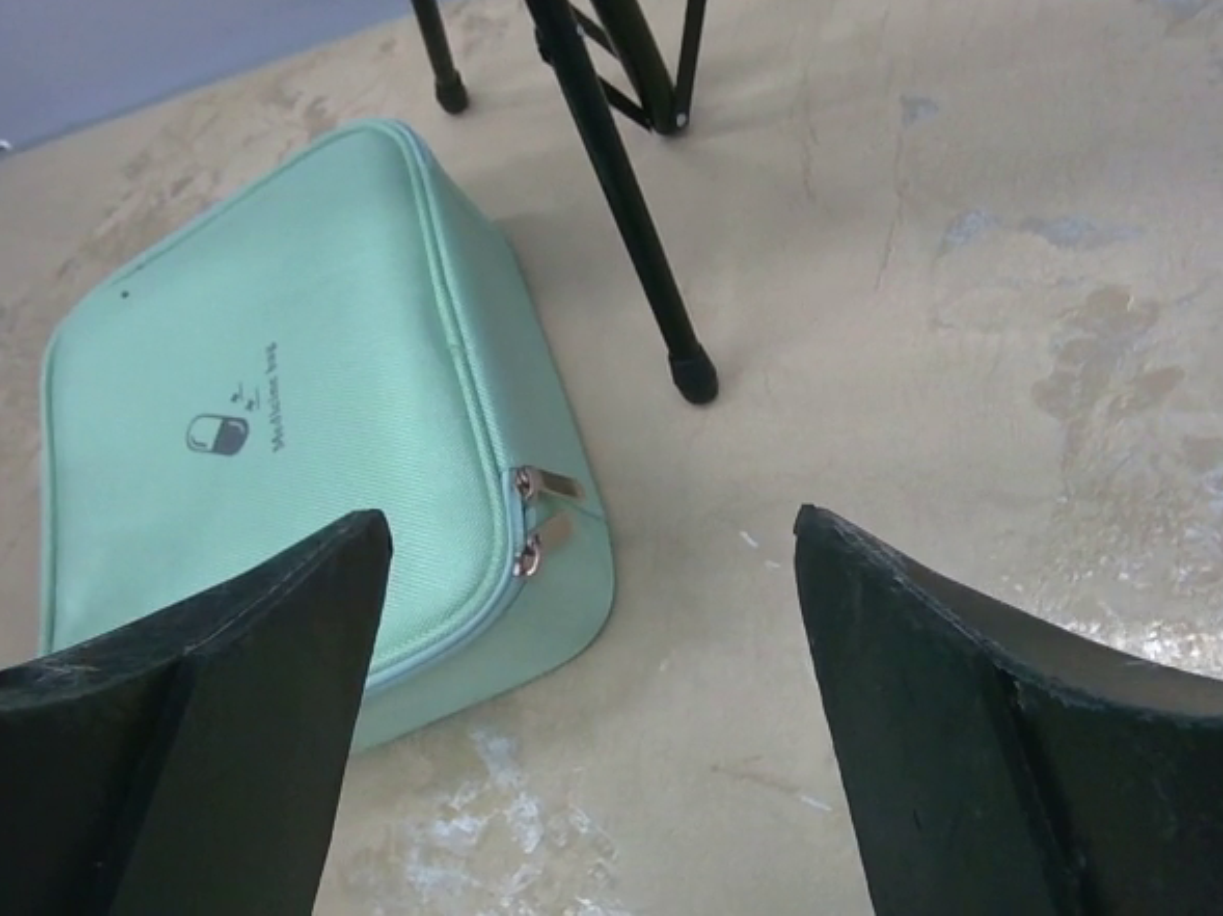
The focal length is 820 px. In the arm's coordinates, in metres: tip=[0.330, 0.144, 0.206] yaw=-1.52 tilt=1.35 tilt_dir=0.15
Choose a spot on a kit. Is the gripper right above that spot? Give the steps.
Kit: at (266, 439)
Going straight down, the gripper lands at: (795, 680)
Gap right in the image ~ -0.179 m
Gap up in the image ~ 0.089 m
Image right, in the arm's axes = (cos(yaw), sin(yaw)) = (cos(-1.52), sin(-1.52)) = (0.051, -0.999)
Image up, in the arm's axes = (-sin(yaw), cos(yaw)) = (0.999, 0.051)
Move = gap right * image right + gap up * image up = -0.179 * (0.051, -0.999) + 0.089 * (0.999, 0.051) = (0.080, 0.183) m
Goal = tip + move = (0.330, 0.144) + (0.080, 0.183) = (0.410, 0.327) m
Length of the move = sqrt(0.080**2 + 0.183**2) = 0.200 m
Lined up (within 0.02 m)? 0.200 >= 0.02, so no
